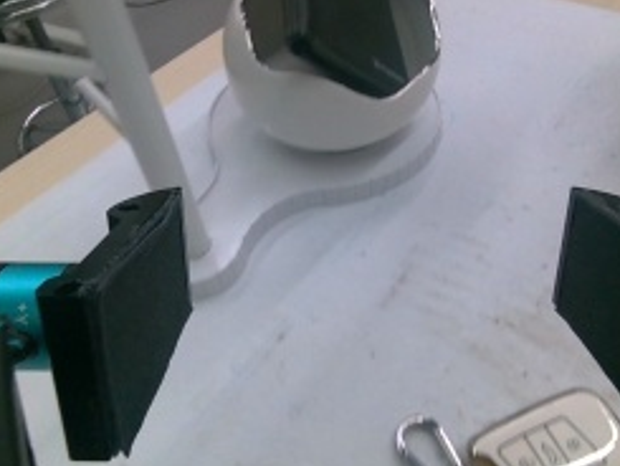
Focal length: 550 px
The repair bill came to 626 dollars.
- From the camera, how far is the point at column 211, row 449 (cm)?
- 25.6cm
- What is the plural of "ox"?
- The plural of "ox" is "oxen".
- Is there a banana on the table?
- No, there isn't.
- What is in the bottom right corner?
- It is a car key fob.
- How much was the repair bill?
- The repair bill was 626 dollars.
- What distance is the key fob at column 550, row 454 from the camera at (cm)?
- 22.4cm
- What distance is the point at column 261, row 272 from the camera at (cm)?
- 32.1cm
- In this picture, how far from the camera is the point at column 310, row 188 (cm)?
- 34.2cm
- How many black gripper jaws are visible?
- Two black gripper jaws are visible.
